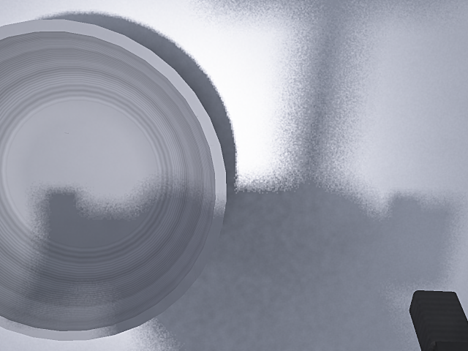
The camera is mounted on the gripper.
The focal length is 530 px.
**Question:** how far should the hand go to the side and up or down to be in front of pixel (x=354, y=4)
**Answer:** 4.0 centimeters right and 4.3 centimeters up, roughly.

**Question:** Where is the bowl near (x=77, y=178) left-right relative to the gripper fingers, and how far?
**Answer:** Around 4.5 centimeters left.

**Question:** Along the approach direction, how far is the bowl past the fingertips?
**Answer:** Close to 5.3 centimeters.

